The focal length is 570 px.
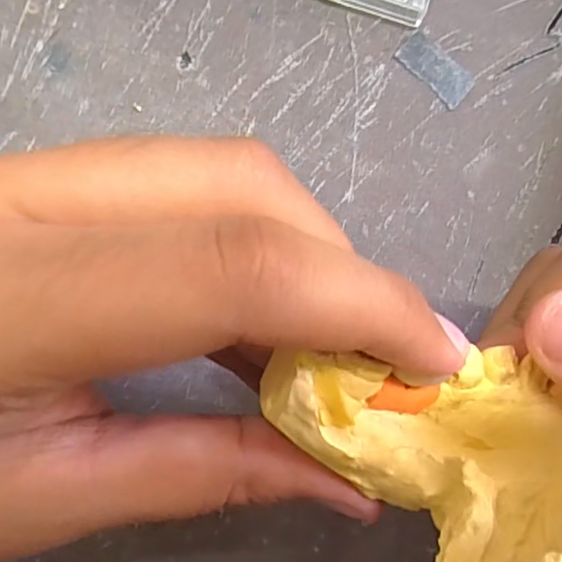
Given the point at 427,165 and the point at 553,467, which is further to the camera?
the point at 427,165

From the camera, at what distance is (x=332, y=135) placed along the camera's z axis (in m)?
0.16

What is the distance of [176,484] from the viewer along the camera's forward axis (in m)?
0.09

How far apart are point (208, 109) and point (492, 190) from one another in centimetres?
8.4

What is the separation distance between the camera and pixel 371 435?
0.09 meters

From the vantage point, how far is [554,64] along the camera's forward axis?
0.539 feet

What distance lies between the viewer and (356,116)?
161 millimetres

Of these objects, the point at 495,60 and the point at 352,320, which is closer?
the point at 352,320

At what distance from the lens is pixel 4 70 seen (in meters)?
0.15

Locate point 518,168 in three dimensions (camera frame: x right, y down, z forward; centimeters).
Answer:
(6.9, -3.3, 16.4)

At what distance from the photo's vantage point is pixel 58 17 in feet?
0.51

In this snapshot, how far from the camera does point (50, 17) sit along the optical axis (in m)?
0.15

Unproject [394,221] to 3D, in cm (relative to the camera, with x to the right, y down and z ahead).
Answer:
(3.2, -1.7, 16.2)

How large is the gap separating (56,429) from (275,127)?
10.2cm

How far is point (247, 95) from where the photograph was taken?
15.9cm

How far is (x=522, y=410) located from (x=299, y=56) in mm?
112

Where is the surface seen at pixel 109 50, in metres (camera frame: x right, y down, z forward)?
(-0.047, -0.064, 0.157)

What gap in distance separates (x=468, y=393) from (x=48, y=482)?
70mm

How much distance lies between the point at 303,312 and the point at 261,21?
0.389 feet

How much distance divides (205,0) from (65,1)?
1.50 inches

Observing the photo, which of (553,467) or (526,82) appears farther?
(526,82)
